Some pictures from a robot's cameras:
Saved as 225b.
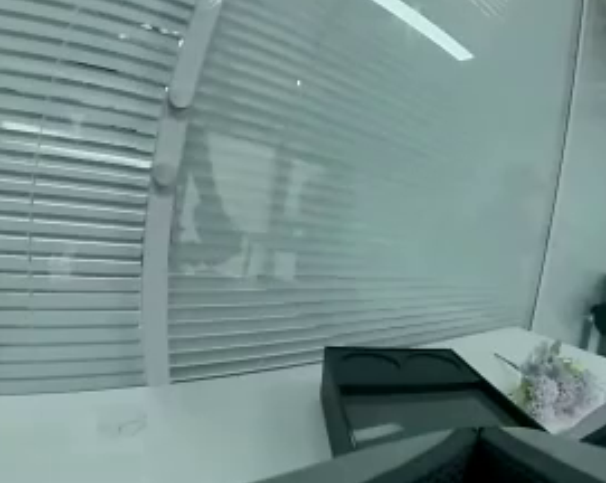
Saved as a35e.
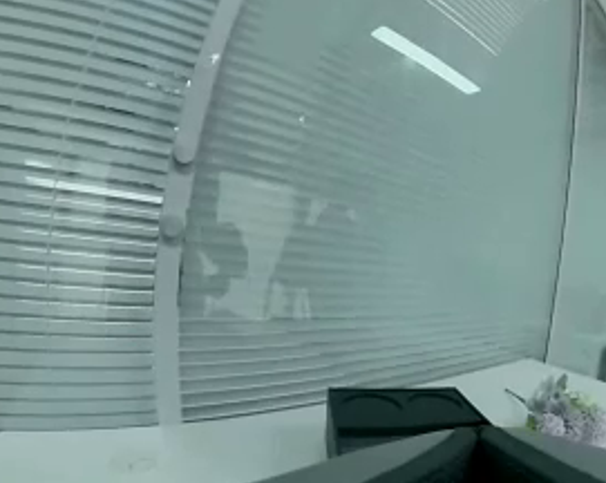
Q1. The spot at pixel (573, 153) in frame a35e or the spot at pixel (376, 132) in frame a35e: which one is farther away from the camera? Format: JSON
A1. {"result": "spot at pixel (573, 153) in frame a35e"}

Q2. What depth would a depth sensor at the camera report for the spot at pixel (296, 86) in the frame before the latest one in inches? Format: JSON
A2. {"result_in": 20.7}

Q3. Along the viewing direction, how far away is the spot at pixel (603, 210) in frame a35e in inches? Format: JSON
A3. {"result_in": 39.4}

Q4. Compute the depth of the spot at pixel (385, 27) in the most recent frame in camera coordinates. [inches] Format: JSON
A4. {"result_in": 23.7}

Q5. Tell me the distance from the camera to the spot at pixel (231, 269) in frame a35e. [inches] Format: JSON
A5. {"result_in": 21.2}

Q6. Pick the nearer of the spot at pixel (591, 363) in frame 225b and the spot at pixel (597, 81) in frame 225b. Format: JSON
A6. {"result": "spot at pixel (591, 363) in frame 225b"}

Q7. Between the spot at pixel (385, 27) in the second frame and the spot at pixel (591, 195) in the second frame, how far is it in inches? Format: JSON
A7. {"result_in": 39.8}

